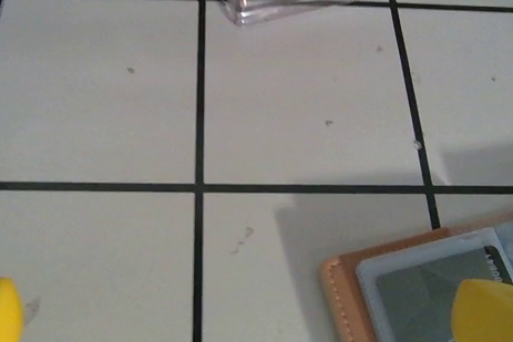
(1) As seen from the camera, a string stretched from the gripper to the grey card located at x=420, y=317 would run in which direction, left or right?
Solution: right
(2) Poking the grey card located at x=420, y=317 so it moves toward the image's vertical centre line: left or right side?
Solution: right
